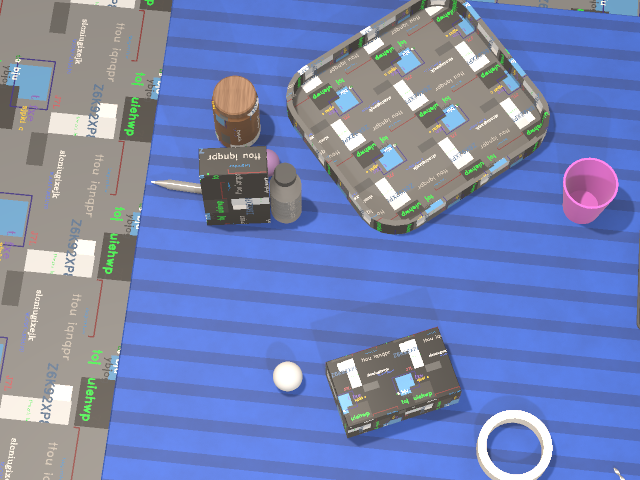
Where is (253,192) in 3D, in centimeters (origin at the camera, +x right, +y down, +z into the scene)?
(-8.9, -6.3, 229.3)

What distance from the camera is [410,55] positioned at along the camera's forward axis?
8.170 ft

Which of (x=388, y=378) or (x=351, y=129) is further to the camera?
(x=351, y=129)

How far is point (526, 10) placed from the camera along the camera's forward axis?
2520 millimetres

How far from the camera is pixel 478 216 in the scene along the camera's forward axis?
2.407 meters

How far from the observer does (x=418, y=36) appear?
2501mm

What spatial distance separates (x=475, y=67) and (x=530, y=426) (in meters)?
0.537

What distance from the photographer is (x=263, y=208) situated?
92.48 inches

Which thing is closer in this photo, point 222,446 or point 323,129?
point 222,446

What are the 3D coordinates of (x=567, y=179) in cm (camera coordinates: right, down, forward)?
(33.9, -8.3, 235.6)

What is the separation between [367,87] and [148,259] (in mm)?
403

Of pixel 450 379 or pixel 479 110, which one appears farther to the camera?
pixel 479 110

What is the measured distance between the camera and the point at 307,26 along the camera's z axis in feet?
8.233

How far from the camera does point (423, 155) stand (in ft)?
7.991

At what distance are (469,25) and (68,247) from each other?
3.398 feet

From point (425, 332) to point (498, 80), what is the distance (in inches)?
16.46

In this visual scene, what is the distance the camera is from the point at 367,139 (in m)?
2.444
